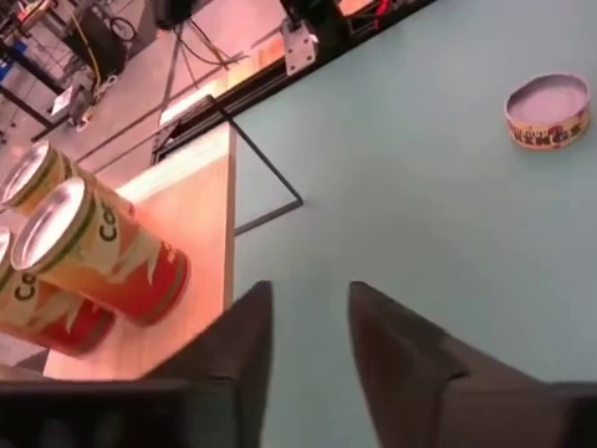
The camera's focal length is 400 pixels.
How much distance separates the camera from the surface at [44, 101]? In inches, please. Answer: 167.9 in
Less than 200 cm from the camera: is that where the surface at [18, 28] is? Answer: No
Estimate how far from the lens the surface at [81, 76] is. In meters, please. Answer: 4.060 m
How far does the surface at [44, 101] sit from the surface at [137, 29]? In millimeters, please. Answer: 1303 mm
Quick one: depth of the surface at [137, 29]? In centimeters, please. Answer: 425.4 cm
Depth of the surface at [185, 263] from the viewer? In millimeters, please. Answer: 305 mm
